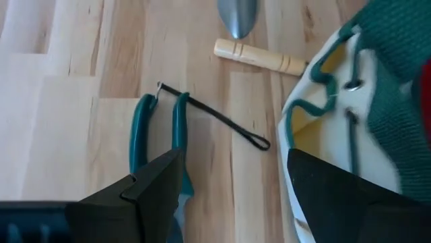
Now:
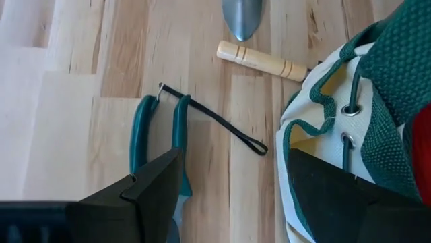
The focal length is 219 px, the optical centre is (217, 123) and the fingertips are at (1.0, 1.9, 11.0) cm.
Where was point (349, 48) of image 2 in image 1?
[346, 28]
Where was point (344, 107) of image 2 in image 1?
[346, 83]
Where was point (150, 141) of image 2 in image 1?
[150, 140]
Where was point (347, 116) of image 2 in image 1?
[349, 91]
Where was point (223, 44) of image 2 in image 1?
[220, 42]
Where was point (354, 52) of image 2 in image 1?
[352, 31]
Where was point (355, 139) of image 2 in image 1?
[359, 112]
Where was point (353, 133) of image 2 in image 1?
[357, 107]
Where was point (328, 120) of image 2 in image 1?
[331, 98]
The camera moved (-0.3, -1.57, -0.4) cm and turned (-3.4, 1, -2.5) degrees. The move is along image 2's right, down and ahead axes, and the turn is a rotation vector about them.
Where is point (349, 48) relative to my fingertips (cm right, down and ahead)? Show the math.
Same point in image 1: (346, 28)
Lens distortion: small
With the camera's turn undone = (346, 28) rotated by (3.4, -1, 2.5) degrees = (349, 19)
Shift in y = 19 - 48 = -29 px
Pixels from centre = 19 - 123 = -104 px
Depth = (focal length * move down - pixels from centre * move ahead) / shift = (219 * (-1.57) - (-104) * (-0.4)) / (-29) = (-343.83 - 41.6) / (-29) = -385.43 / (-29) = 13.3 cm
Right of the camera = (x - centre x) * depth / focal length = (349 - 217) * 13.3 / 219 = 8.0 cm
Down from the camera = (y - centre y) * depth / focal length = (48 - 123) * 13.3 / 219 = -4.6 cm
From the fingertips = (right, down, depth) - fingertips = (8.0, -4.6, 13.3) - (1.0, 1.9, 11.0) = (7.0, -6.5, 2.3) cm
Between the fingers? no
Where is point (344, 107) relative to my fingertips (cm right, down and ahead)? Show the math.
Same point in image 1: (346, 83)
Lens distortion: small
With the camera's turn undone = (346, 83) rotated by (3.4, -1, 2.5) degrees = (344, 76)
Shift in y = 76 - 107 = -31 px
Pixels from centre = 76 - 123 = -47 px
Depth = (focal length * move down - pixels from centre * move ahead) / shift = (219 * (-1.57) - (-47) * (-0.4)) / (-31) = (-343.83 - 18.8) / (-31) = -362.63 / (-31) = 11.7 cm
Right of the camera = (x - centre x) * depth / focal length = (344 - 217) * 11.7 / 219 = 6.8 cm
Down from the camera = (y - centre y) * depth / focal length = (107 - 123) * 11.7 / 219 = -0.9 cm
From the fingertips = (right, down, depth) - fingertips = (6.8, -0.9, 11.7) - (1.0, 1.9, 11.0) = (5.8, -2.8, 0.7) cm
Between the fingers? no
